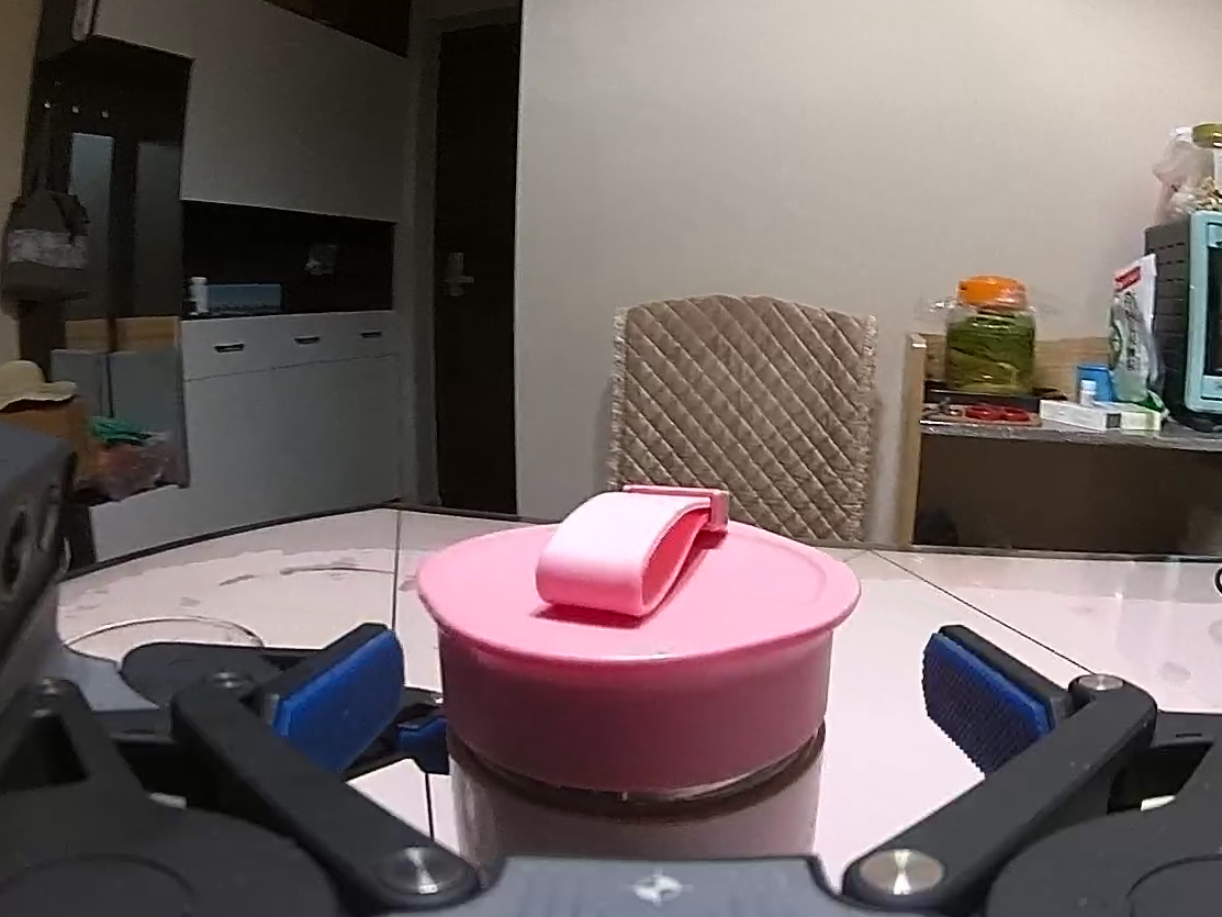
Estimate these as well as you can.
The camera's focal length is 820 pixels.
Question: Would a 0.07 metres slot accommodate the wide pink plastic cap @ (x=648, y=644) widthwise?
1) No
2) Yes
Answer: 2)

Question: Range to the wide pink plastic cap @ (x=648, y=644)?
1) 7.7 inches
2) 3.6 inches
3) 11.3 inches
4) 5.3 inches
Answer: 4)

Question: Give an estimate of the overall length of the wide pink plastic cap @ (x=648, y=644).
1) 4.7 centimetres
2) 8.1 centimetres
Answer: 2)

